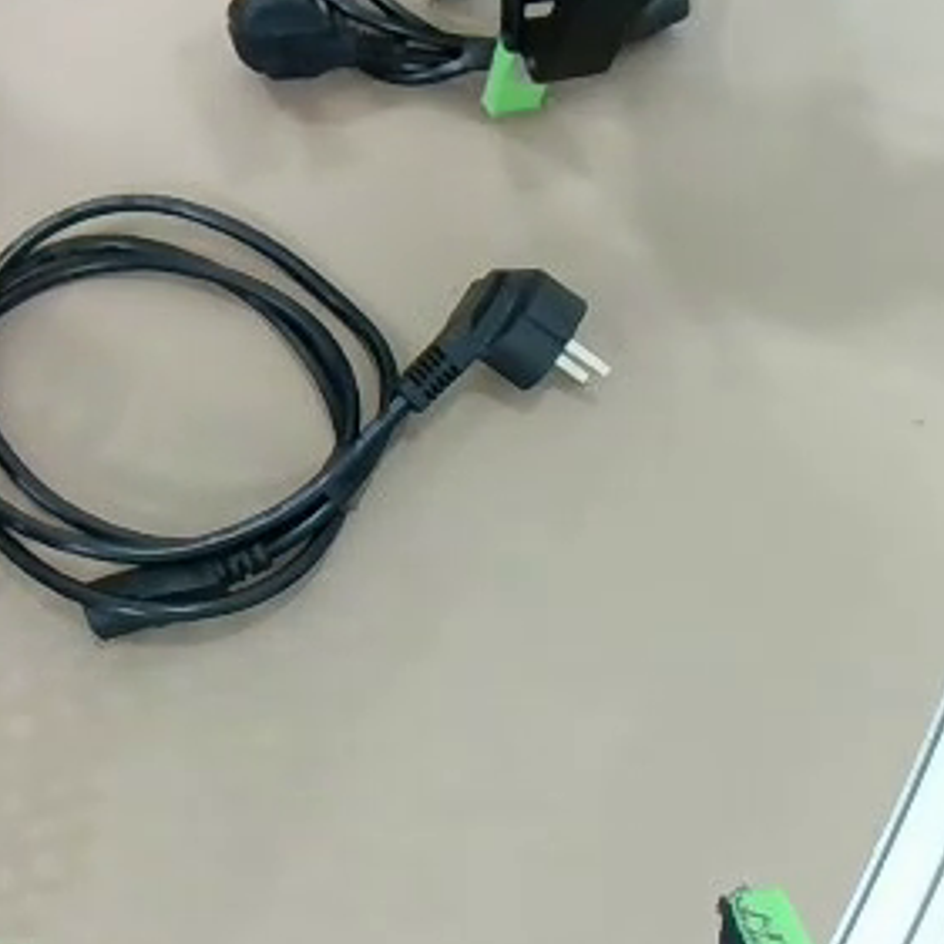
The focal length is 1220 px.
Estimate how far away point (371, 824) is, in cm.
37.9
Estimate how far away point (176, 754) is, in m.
0.385
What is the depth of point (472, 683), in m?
0.390
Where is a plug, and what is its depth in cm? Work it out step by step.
Position in the image: (515, 320)
Opposite edges: (490, 276), (505, 379)
Span in the image = sqrt((505 - 490)^2 + (379 - 276)^2) = 104 px
Real span: about 3.5 cm
Distance from the camera = focal length * real span / span in the image = 1220 * 3.5 / 104 = 41.1 cm
